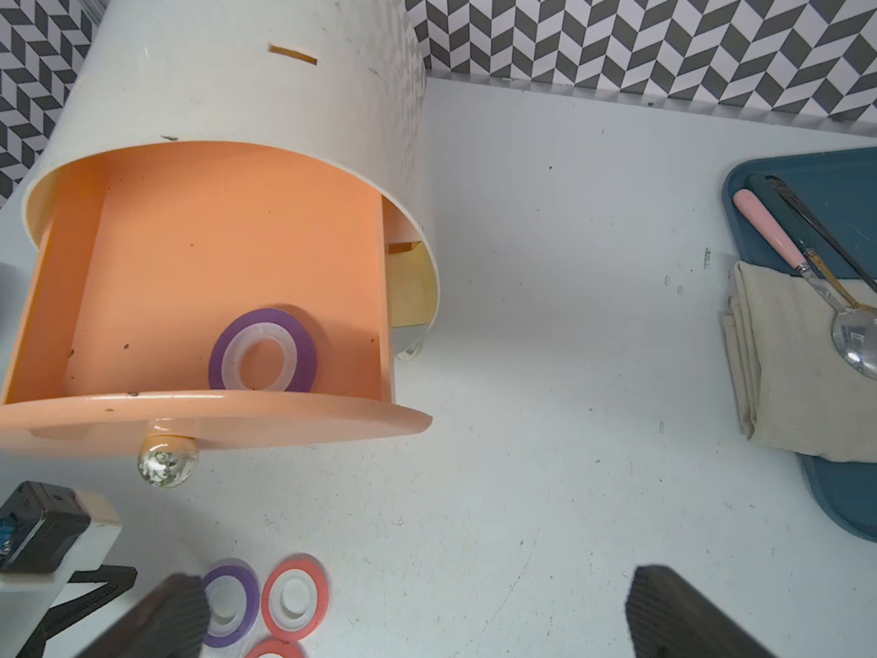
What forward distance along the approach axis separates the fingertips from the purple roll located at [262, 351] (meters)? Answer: 0.130 m
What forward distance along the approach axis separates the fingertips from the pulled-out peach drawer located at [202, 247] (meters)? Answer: 0.179 m
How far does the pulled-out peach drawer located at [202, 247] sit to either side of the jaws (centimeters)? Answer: left 10.8 cm
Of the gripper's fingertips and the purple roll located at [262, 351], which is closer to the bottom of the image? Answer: the gripper's fingertips
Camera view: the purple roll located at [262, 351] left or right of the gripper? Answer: left
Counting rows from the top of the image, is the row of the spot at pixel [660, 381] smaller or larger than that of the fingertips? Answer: smaller
